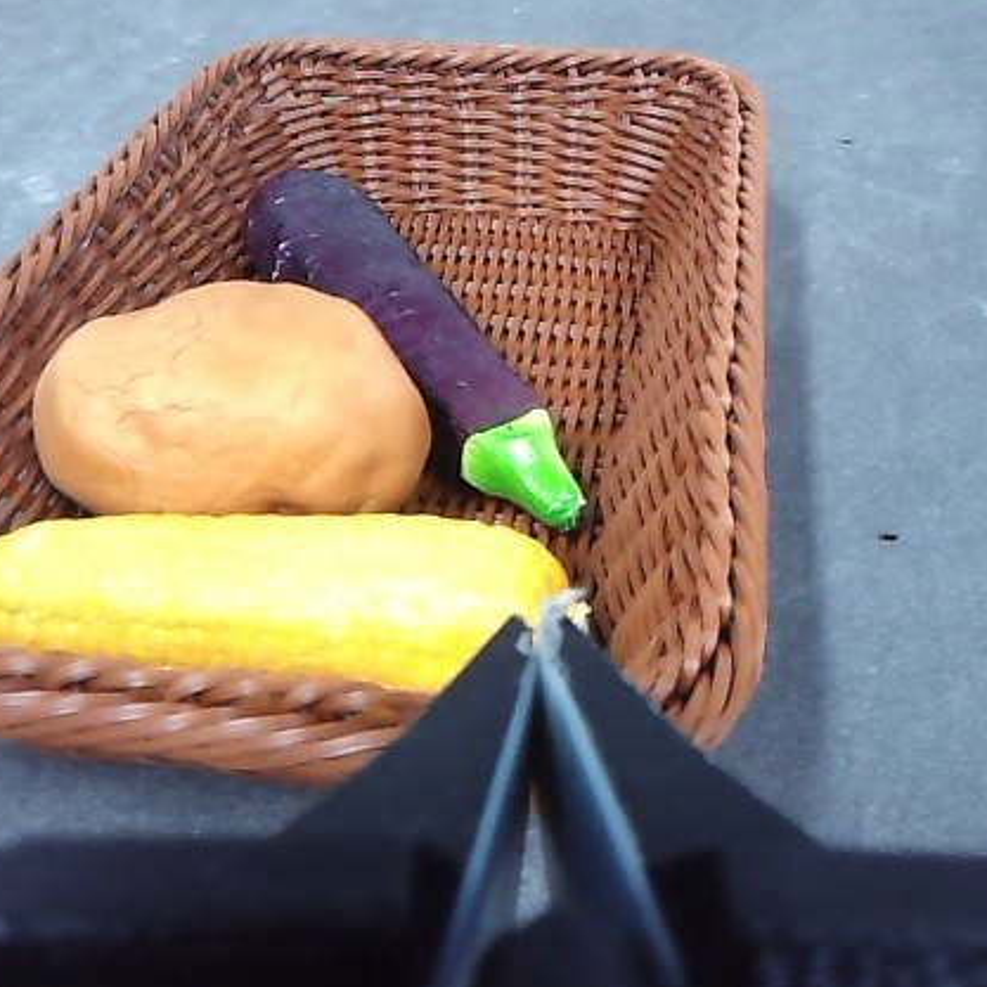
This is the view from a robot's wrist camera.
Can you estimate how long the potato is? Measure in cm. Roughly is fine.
9
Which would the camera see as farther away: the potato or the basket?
basket
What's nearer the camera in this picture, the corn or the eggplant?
corn
